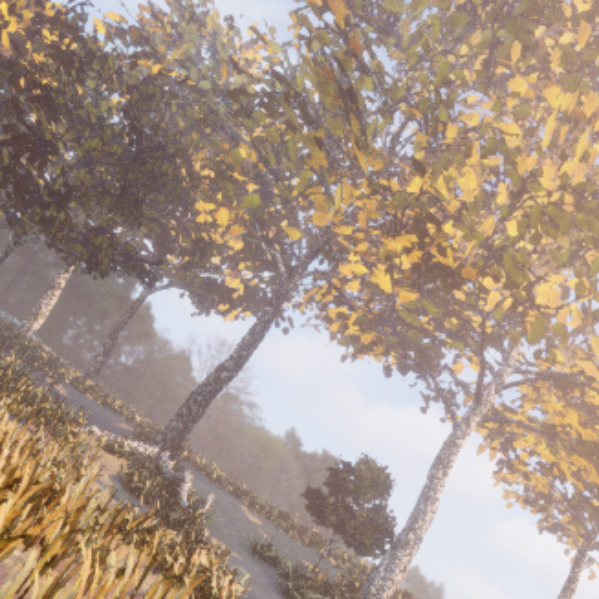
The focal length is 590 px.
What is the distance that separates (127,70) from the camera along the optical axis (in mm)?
31733

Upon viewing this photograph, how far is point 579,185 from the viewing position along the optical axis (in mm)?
29542

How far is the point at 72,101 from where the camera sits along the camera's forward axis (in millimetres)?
34124

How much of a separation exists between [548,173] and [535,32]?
11.9 m

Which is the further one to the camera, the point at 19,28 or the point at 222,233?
the point at 222,233

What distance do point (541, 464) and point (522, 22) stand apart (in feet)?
83.3

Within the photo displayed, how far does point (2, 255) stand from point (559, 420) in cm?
3007

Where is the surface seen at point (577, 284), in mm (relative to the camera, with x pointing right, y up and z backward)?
(11481, 680, -26983)

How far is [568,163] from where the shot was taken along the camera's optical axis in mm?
29505

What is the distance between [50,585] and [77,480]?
12.8 metres

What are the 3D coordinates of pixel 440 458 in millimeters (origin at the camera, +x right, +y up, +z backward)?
(7054, -8309, -32477)

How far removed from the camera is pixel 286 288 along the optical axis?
36548 millimetres

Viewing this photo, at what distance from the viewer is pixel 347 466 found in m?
31.0

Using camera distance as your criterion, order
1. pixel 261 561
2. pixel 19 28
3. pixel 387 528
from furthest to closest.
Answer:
1. pixel 19 28
2. pixel 387 528
3. pixel 261 561

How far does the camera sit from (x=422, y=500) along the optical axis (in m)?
31.5

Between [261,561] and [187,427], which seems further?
[187,427]

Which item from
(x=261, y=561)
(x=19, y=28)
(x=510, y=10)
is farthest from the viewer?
(x=510, y=10)

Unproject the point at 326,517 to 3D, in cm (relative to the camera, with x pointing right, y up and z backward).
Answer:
(108, -1066, -2957)

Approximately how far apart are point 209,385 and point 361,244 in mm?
11857

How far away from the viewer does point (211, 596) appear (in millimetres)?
14389

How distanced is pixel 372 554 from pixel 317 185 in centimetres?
1924

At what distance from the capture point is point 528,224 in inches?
1125
